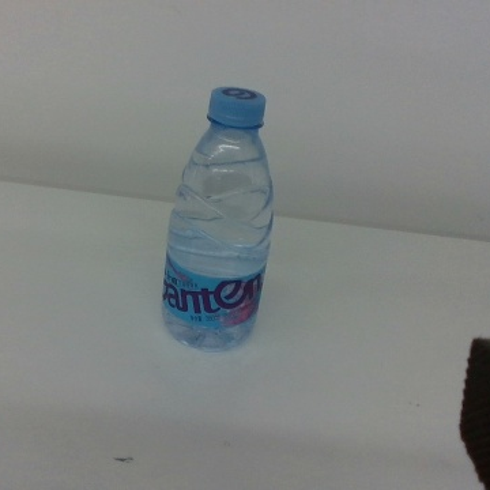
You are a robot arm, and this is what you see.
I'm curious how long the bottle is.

~16.0 centimetres

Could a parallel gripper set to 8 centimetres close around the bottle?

Yes

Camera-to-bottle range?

~34.6 centimetres

